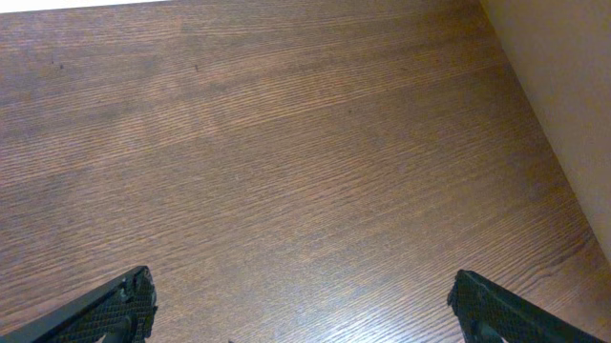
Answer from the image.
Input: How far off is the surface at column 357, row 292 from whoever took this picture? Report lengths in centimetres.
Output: In this image, the depth of the surface at column 357, row 292 is roughly 29.2 cm.
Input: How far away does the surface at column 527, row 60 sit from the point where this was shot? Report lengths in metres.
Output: Seen from the camera, the surface at column 527, row 60 lies at a depth of 0.437 m.
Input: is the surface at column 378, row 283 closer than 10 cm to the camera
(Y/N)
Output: N
